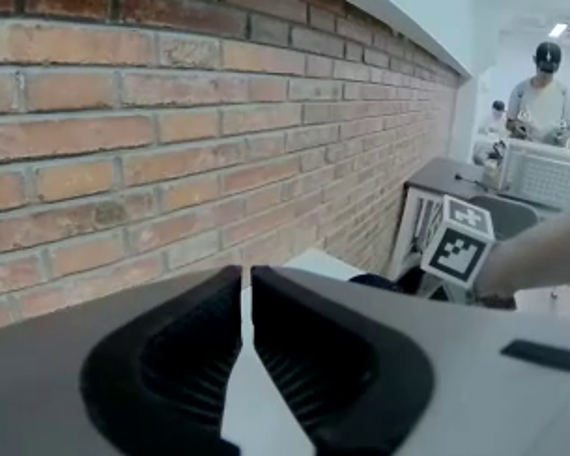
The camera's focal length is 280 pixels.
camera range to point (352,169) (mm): 927
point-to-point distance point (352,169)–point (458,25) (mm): 1253
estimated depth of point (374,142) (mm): 1013
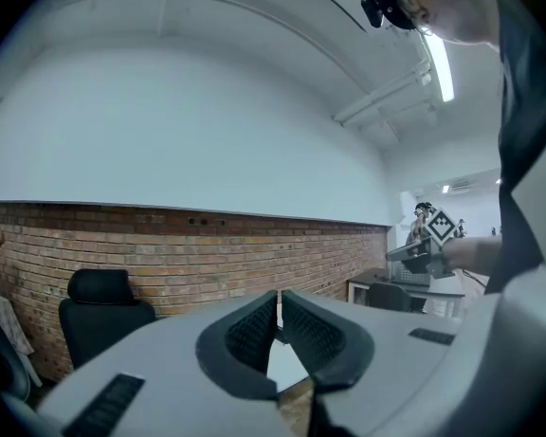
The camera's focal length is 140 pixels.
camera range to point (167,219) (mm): 719
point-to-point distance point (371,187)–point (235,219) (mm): 2009
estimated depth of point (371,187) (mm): 1875
